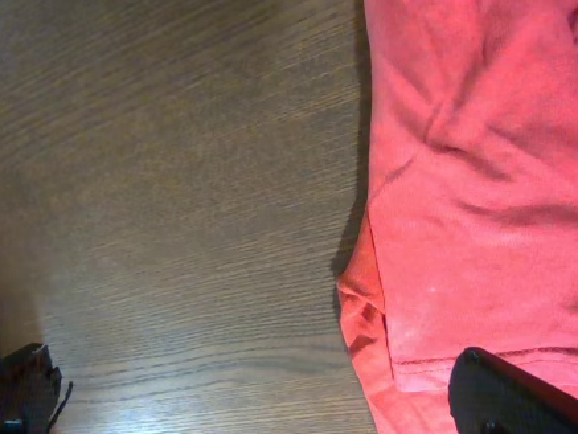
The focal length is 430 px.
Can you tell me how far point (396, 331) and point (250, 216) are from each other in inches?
3.67

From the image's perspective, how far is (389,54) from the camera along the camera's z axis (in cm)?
18.4

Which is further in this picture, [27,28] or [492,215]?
[27,28]

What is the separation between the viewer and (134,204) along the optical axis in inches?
9.53

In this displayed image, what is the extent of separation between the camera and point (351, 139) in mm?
207

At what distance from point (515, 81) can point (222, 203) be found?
0.14 meters

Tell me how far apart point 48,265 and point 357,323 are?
19.8 centimetres

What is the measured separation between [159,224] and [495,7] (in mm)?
190

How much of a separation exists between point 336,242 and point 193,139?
0.09 m

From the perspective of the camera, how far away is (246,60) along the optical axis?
20.8cm

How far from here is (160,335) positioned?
0.26m

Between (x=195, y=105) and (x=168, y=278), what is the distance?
4.01 inches

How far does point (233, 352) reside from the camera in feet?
0.83

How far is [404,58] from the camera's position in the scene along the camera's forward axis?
183 millimetres

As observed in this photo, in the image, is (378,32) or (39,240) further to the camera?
(39,240)

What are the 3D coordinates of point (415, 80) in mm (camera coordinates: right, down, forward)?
(53, -58, 184)

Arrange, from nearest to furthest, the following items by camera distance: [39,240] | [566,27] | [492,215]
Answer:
[566,27] → [492,215] → [39,240]

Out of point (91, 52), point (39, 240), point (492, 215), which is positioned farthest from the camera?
point (39, 240)

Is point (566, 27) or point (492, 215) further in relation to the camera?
point (492, 215)

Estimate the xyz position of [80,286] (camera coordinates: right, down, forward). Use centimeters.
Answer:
(-13.5, 4.5, 26.6)

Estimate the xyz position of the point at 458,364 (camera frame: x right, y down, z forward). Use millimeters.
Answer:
(37, 33, 98)

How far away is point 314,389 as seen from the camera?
0.815ft

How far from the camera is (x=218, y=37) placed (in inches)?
8.17
